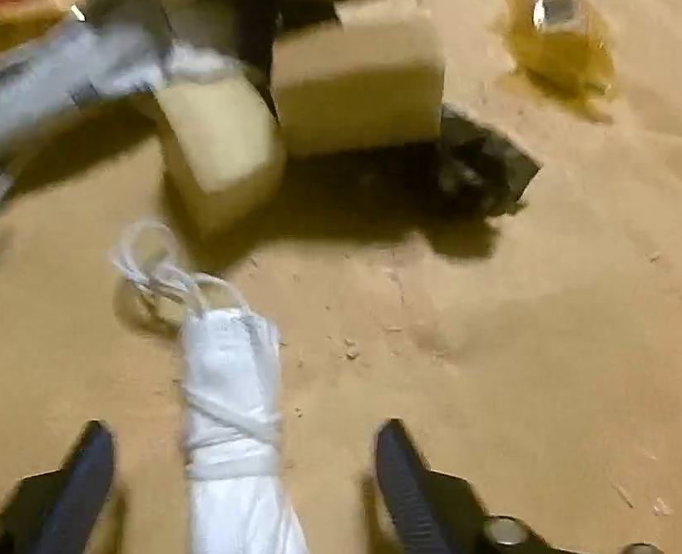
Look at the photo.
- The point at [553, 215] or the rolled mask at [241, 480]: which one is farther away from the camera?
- The point at [553, 215].
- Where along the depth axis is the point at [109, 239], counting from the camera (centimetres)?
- 16.2 cm.
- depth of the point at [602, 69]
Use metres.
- 0.210 m.
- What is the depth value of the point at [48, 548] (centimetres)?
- 6.8 cm.
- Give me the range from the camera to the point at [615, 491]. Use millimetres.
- 126 mm.
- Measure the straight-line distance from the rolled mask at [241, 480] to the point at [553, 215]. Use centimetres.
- 14.4 cm.
